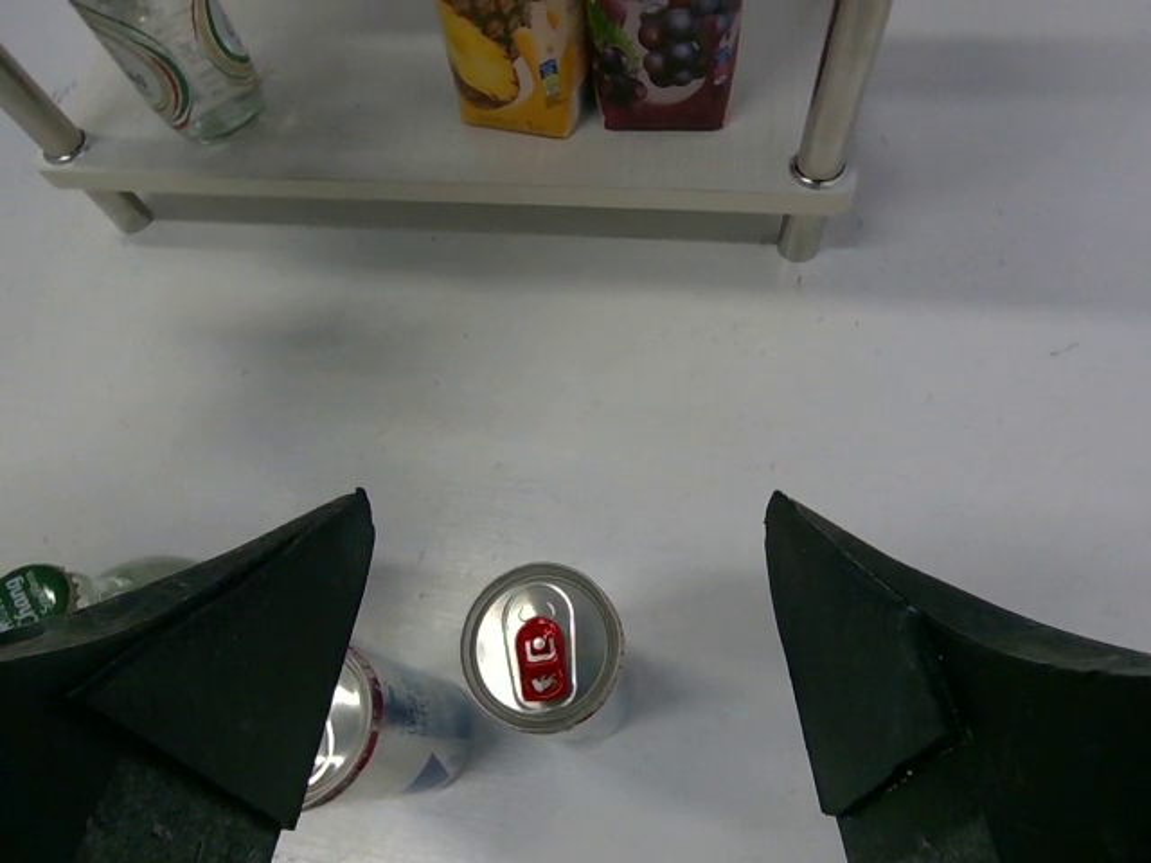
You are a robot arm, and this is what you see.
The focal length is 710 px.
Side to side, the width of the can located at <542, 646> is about 2.0 inches.
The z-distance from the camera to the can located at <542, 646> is 8.7 inches.
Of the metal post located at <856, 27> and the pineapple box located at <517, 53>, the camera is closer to the metal post.
